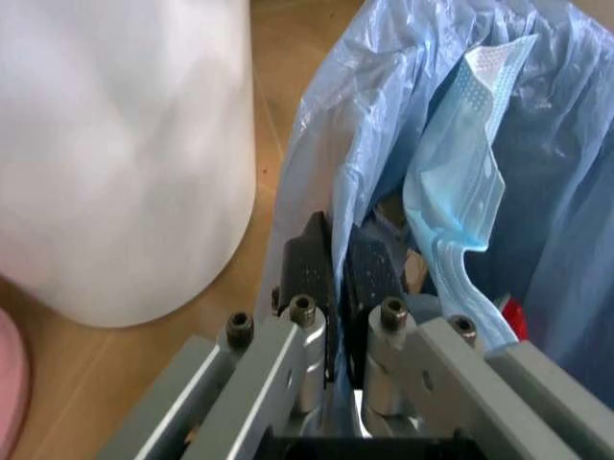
Is the surface at (511, 198) more remote from the camera than the surface at (103, 366)? Return JSON. -> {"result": false}
Depth reading at the surface at (38, 333) in cm? A rough figure will do. Return JSON. -> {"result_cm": 37}
Distance of the surface at (38, 333) relative to the surface at (239, 84) in cm? A rough figure will do. Return JSON. -> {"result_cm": 33}
What distance separates the surface at (239, 84) from the camera in cm? A rough figure will do. Return JSON. -> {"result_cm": 31}
